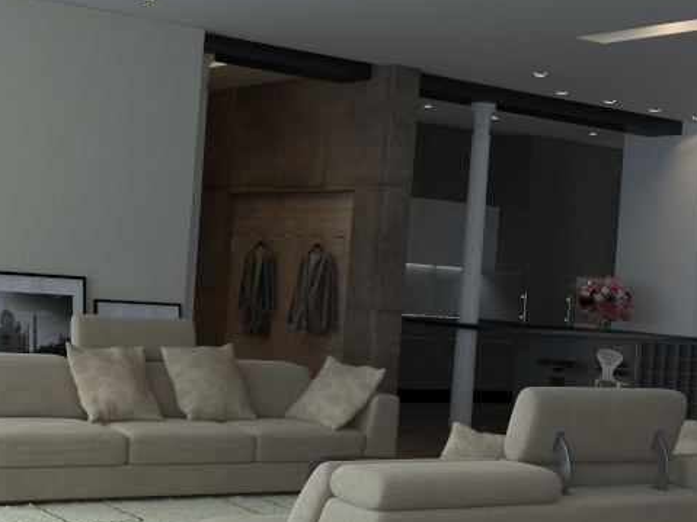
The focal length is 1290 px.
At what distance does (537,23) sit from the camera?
336 inches

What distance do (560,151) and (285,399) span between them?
780 centimetres

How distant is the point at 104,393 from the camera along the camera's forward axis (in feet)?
22.6

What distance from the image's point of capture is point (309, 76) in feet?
34.9

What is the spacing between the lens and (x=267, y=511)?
6.69m

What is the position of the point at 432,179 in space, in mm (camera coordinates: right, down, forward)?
(909, -889, 14255)

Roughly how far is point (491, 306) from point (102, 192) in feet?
22.8

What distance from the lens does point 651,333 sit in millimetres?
12890

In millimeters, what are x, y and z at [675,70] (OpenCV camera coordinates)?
(2438, -1430, 9991)

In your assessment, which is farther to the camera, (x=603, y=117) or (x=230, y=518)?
(x=603, y=117)

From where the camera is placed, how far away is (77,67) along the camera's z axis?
8722 millimetres

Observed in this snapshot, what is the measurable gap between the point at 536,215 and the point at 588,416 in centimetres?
1022

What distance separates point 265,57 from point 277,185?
6.09 ft

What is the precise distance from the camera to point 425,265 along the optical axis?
14.7m

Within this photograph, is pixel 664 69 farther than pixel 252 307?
No

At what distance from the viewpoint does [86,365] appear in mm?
6968

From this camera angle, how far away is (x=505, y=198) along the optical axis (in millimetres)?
14848

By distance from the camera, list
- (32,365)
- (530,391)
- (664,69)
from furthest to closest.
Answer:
1. (664,69)
2. (32,365)
3. (530,391)

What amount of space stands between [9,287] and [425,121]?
6.59m

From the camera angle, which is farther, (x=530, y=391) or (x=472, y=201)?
(x=472, y=201)

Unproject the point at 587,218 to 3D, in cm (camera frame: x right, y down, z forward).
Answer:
(271, -48, 1514)

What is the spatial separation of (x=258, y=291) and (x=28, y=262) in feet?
11.4

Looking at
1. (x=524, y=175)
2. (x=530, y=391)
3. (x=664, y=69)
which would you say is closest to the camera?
(x=530, y=391)
